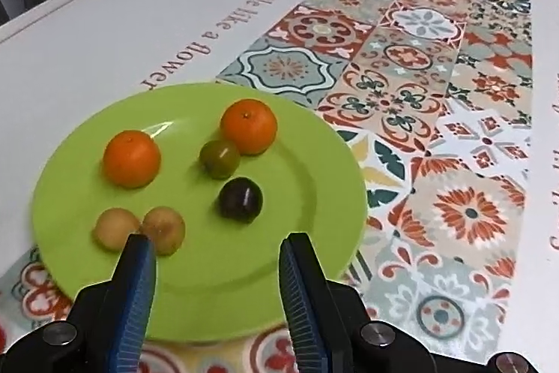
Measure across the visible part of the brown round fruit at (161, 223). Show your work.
Physical span ≈ 2.8 cm
Edges: (152, 209), (178, 248)
Span in pixels = sqrt((178 - 152)^2 + (248 - 209)^2) = 47 px
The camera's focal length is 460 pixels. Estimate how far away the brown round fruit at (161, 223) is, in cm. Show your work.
Depth = focal length * physical span / span in pixels = 460 * 2.8 / 47 = 27.4 cm
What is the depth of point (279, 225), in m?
0.289
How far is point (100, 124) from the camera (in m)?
0.349
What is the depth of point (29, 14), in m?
0.548
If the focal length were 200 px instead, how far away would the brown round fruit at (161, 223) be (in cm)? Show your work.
Depth = focal length * physical span / span in pixels = 200 * 2.8 / 47 = 11.9 cm
